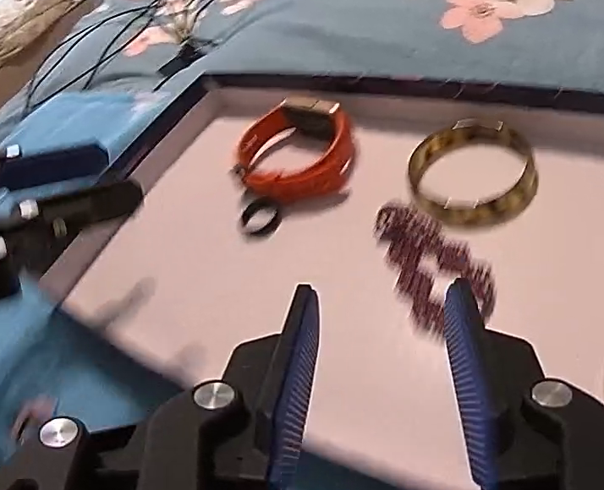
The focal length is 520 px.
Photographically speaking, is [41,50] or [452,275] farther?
[41,50]

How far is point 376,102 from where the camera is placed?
11.05 inches

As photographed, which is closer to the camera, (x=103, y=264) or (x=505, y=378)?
(x=505, y=378)

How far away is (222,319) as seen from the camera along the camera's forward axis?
24.1cm

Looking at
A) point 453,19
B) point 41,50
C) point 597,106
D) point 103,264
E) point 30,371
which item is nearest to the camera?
point 597,106

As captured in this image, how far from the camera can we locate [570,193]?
212mm

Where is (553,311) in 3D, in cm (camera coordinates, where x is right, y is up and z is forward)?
(9.5, -2.8, 18.2)

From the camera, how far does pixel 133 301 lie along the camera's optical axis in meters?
0.270

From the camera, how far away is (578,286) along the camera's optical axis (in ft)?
0.603

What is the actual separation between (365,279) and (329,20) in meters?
0.379

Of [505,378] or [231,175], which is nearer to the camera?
[505,378]

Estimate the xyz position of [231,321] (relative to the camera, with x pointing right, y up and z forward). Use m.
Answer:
(-0.033, -0.036, 0.238)

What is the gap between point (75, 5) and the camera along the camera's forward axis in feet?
6.666

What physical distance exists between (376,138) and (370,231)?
6.6 centimetres

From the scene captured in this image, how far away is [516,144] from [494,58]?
210 mm

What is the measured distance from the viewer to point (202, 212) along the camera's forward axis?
0.295m

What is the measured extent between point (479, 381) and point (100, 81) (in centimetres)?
83.2

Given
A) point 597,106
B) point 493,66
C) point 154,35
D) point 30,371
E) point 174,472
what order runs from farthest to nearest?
point 154,35 > point 493,66 > point 30,371 > point 597,106 > point 174,472

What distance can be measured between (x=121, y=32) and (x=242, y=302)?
0.797 metres

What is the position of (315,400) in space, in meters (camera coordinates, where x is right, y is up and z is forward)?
(0.004, -0.061, 0.198)

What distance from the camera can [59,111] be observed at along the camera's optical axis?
49.1cm

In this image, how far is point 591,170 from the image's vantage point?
0.214 meters

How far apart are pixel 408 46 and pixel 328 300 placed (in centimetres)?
31.5
